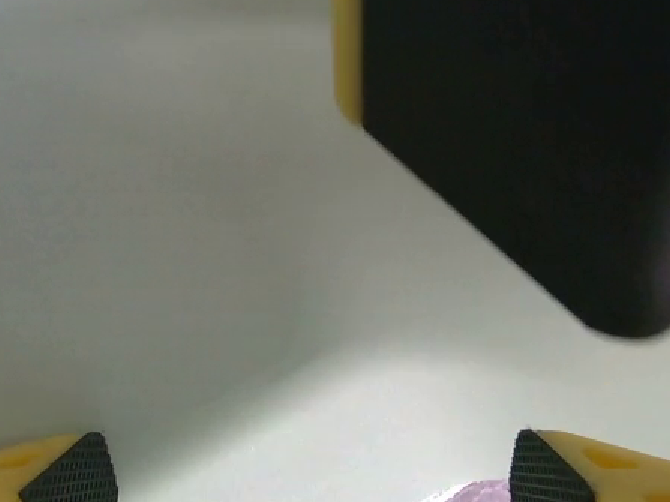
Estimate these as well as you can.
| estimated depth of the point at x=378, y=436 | 4.9 inches |
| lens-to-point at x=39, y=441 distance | 3.2 inches |
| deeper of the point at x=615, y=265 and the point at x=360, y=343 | the point at x=360, y=343 |
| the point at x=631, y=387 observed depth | 7.1 inches |
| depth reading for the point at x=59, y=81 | 3.2 inches |
